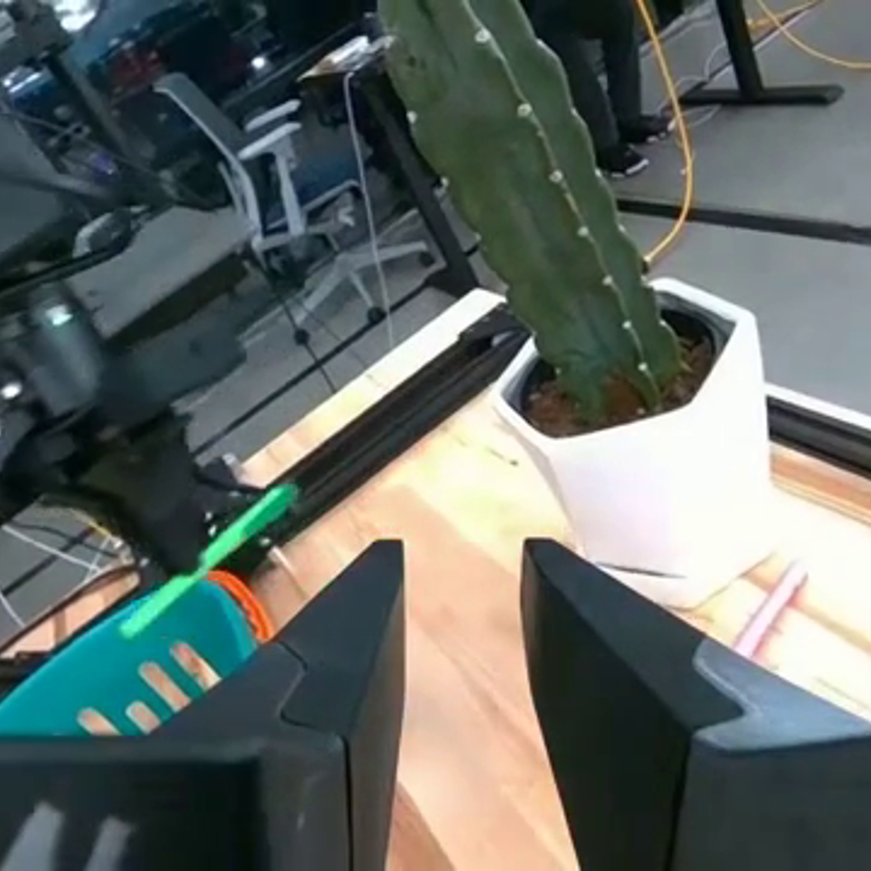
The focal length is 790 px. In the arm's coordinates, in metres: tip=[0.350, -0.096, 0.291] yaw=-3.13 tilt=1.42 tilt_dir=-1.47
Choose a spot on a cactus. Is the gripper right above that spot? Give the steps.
Cactus: pixel (497, 129)
Going straight down, the gripper lands: below the image
Offset right in the image ≈ 0.033 m
Offset up in the image ≈ 0.260 m
Image right, in the arm's axes = (cos(yaw), sin(yaw)) = (cos(-3.13), sin(-3.13)) = (-1.000, -0.012)
Image up, in the arm's axes = (-sin(yaw), cos(yaw)) = (0.012, -1.000)
Move = offset right × image right + offset up × image up = 0.033 × (-1.000, -0.012) + 0.260 × (0.012, -1.000) = (-0.030, -0.260) m
New position = tip + move = (0.350, -0.096) + (-0.030, -0.260) = (0.320, -0.356) m
Length of the move = √((-0.030)² + (-0.260)²) = 0.262 m
Lined up (within 0.02 m)? 0.262 ≥ 0.02, so no
